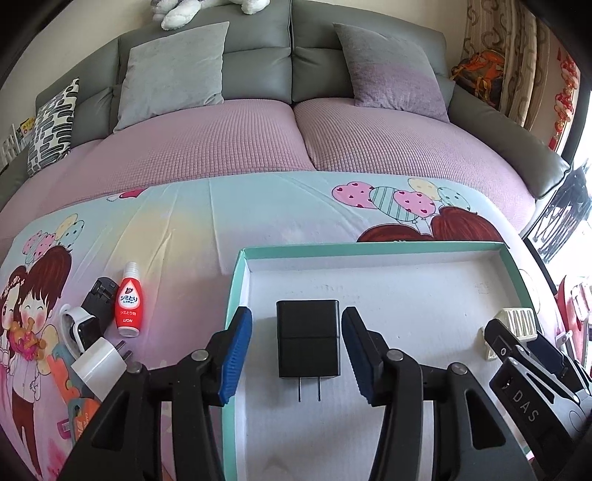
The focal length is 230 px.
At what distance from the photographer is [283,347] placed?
13.1 centimetres

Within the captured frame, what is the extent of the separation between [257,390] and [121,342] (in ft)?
0.400

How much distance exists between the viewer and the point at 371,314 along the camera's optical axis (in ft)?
0.562

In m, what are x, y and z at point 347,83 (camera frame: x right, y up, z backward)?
(0.185, 0.606, -0.620)

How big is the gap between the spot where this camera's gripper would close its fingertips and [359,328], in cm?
4.6

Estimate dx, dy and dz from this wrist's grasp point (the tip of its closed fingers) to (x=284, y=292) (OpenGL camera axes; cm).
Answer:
(-0.8, 0.4, -5.3)

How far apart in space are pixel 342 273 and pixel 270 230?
0.085m

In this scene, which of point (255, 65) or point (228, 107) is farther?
point (255, 65)

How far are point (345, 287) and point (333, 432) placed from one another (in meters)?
0.116

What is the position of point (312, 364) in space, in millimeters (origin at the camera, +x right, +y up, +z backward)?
(11, -65, -125)

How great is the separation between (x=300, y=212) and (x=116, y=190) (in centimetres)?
34.3

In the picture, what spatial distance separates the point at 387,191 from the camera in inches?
11.06

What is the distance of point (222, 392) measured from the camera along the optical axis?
65 millimetres

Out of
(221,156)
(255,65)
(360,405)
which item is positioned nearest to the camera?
(360,405)

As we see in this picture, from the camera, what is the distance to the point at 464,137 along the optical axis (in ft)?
1.701

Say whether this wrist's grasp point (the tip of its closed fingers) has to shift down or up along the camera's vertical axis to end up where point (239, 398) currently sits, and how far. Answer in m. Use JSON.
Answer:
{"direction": "down", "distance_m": 0.064}

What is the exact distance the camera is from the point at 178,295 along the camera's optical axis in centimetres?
18.2

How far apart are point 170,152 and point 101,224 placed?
0.207 metres

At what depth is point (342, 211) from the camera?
0.814 feet

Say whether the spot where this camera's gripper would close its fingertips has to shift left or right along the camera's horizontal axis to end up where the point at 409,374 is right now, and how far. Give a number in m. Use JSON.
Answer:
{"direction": "right", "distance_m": 0.040}

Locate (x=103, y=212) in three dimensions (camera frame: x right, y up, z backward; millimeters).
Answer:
(-289, 64, -248)

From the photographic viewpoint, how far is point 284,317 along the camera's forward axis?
5.56 inches

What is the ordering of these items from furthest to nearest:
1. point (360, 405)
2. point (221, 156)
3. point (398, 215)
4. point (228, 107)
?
point (228, 107), point (221, 156), point (398, 215), point (360, 405)

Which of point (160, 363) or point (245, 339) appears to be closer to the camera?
point (245, 339)

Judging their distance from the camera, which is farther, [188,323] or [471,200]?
[471,200]

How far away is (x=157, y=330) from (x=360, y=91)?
769 mm

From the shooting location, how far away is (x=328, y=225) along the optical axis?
23.3 centimetres
